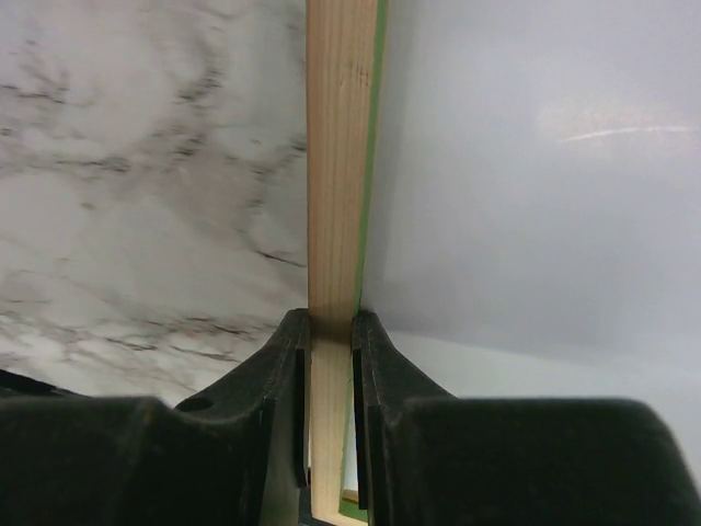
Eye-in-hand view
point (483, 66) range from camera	0.101 m
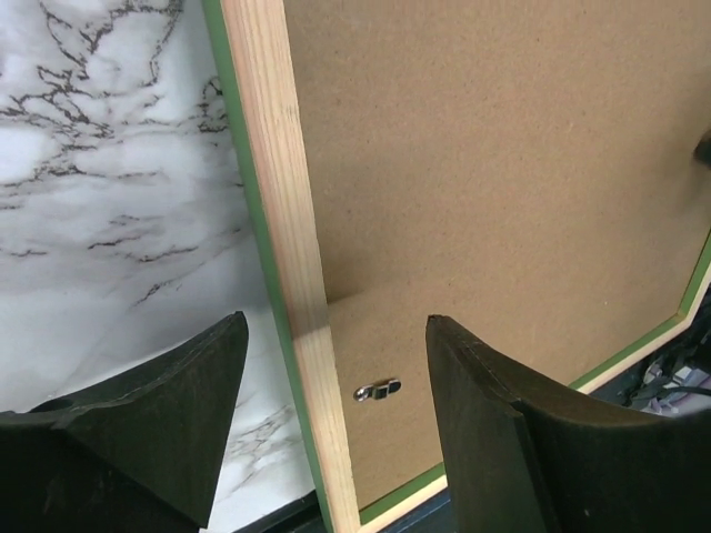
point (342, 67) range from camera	0.125 m
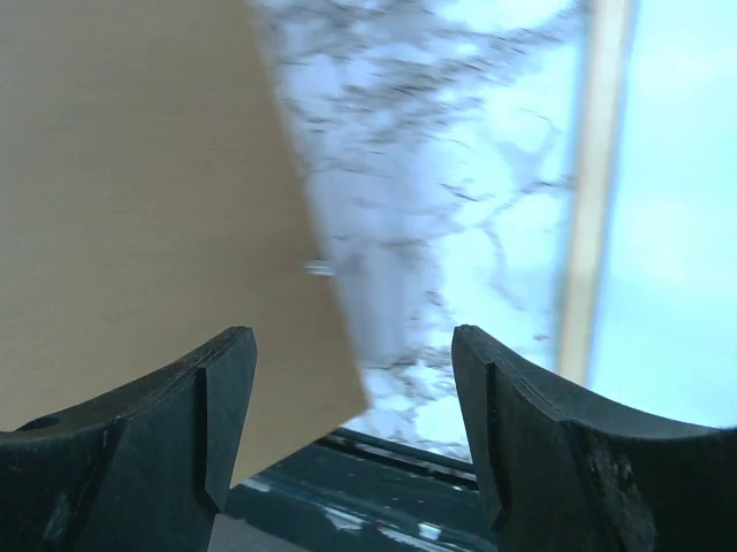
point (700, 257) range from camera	0.227 m
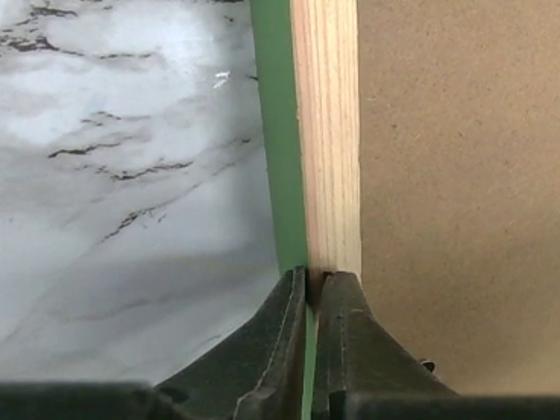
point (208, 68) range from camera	0.131 m
